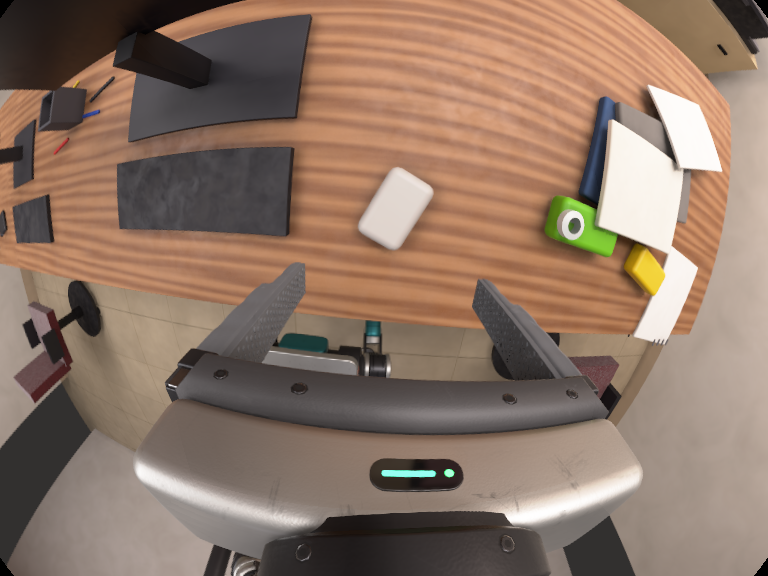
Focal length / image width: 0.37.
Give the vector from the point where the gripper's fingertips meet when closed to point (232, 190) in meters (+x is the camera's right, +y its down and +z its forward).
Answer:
(-0.299, -0.187, 0.264)

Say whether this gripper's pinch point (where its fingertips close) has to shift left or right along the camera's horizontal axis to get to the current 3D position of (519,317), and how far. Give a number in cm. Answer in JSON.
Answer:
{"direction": "right", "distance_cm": 7.0}

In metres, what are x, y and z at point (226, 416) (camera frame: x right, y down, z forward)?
(-0.037, 0.030, 0.055)

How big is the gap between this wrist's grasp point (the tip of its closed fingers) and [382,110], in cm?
39.5

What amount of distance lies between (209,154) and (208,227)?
151 millimetres

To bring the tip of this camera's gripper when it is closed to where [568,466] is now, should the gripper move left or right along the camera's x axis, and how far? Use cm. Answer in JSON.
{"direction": "right", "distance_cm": 3.7}

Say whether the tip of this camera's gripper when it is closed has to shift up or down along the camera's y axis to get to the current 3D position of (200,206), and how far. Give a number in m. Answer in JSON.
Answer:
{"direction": "up", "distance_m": 0.166}

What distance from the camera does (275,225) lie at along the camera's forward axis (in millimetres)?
501

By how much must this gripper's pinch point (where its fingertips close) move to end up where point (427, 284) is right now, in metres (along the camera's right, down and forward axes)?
(0.083, -0.005, 0.359)

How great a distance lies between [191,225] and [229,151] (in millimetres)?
180

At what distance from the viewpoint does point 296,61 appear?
15.19 inches

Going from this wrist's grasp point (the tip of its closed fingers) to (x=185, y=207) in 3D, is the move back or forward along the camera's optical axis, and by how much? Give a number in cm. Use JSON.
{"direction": "forward", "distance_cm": 27.3}

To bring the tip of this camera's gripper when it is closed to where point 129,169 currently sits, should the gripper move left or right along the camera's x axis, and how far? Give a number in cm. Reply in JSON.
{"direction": "left", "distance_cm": 61.2}

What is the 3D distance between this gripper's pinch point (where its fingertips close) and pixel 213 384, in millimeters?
155

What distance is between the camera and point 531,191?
0.491m

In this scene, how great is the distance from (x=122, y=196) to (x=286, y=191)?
1.546ft

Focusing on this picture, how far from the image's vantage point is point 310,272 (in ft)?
1.835

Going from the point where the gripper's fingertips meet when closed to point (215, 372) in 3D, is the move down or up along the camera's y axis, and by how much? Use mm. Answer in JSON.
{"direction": "down", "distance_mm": 26}

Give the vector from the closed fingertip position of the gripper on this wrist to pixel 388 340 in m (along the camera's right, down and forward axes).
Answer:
(0.018, 0.280, 1.274)

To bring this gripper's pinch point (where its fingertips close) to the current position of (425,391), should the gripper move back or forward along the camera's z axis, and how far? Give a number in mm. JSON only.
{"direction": "back", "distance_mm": 135}
